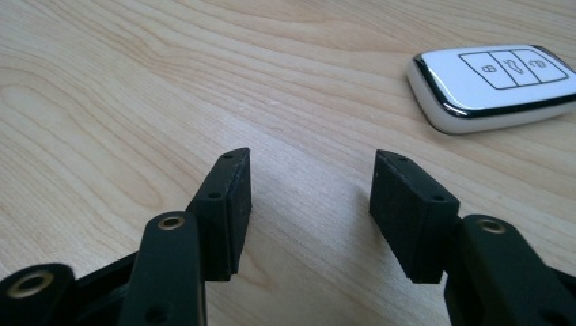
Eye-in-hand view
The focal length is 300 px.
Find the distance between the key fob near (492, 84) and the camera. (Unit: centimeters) Somewhere near 11.6 centimeters.
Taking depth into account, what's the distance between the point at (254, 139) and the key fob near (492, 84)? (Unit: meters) 0.098 meters
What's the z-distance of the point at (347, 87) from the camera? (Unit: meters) Roughly 0.137 meters.
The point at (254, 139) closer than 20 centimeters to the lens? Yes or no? yes
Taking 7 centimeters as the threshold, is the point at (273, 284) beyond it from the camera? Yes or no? yes
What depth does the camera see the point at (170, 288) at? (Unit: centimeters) The depth is 4.8 centimeters.
